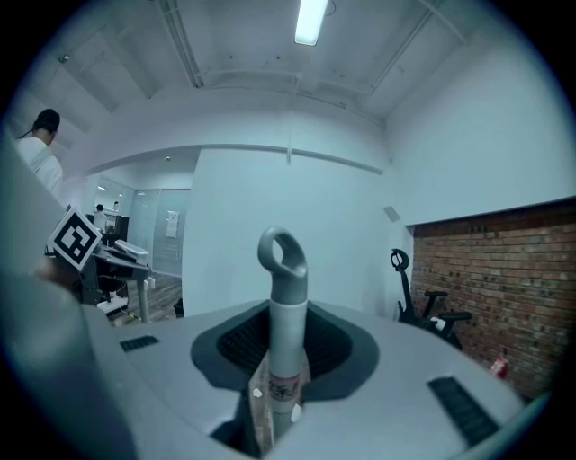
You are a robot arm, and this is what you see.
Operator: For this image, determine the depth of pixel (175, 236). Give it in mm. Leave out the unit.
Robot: 2715
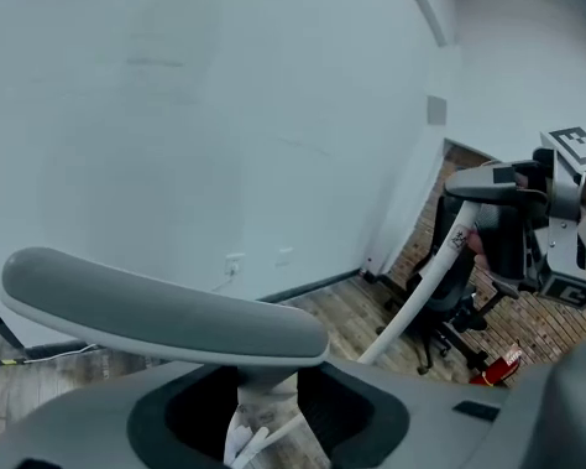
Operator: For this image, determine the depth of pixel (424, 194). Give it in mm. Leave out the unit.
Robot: 1436
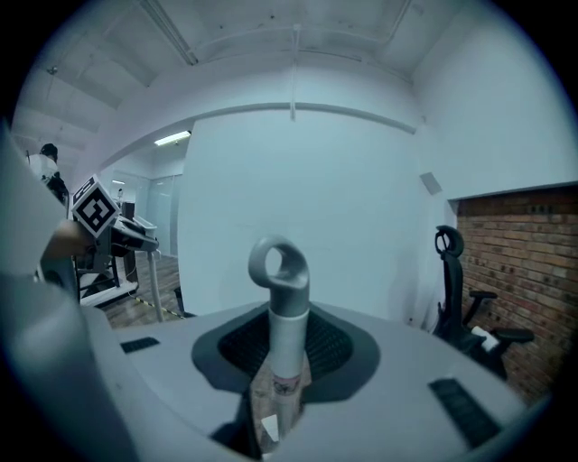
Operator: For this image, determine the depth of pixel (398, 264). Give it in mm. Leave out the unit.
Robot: 976
